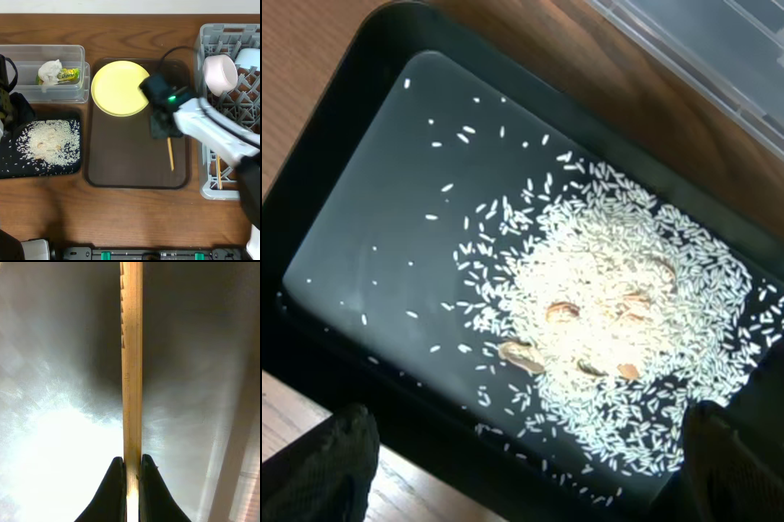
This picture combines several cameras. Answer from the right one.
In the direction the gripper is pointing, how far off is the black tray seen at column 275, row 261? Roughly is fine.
15 centimetres
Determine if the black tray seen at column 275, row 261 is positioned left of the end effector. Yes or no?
yes
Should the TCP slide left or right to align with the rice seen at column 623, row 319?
right
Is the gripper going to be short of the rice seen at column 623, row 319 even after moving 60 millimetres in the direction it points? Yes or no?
yes
